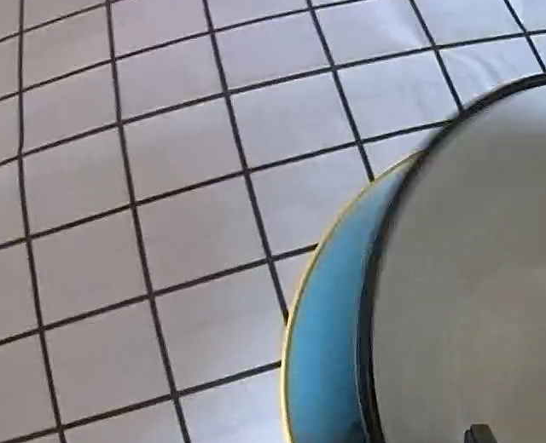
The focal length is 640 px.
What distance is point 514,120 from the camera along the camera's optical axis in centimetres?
13.6

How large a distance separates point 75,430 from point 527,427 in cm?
16.3

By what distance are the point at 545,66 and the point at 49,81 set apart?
0.771ft

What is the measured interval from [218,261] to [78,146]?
8.6 centimetres

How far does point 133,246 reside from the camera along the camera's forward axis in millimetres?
252

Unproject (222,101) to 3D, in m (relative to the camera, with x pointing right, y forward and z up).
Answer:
(-0.023, 0.276, 0.052)

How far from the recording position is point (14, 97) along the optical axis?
288 millimetres

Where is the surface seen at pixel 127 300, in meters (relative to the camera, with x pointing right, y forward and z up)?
(-0.057, 0.243, -0.029)

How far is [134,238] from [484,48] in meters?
0.178

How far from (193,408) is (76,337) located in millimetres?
55

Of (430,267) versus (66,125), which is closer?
(430,267)

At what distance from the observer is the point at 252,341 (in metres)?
0.233

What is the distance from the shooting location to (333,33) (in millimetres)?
288

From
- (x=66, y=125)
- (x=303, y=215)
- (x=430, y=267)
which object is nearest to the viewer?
(x=430, y=267)

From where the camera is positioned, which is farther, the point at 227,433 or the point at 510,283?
the point at 227,433

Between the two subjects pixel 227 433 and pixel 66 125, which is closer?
pixel 227 433

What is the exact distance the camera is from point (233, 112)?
27.3 centimetres

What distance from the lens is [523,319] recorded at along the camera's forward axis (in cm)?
14.7

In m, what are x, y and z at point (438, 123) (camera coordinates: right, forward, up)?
(0.069, 0.265, 0.043)

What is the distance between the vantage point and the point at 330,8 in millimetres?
295

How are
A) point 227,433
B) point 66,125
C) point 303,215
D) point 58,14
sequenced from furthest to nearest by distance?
1. point 58,14
2. point 66,125
3. point 303,215
4. point 227,433

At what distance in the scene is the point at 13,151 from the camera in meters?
0.275

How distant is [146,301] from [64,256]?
0.137 feet
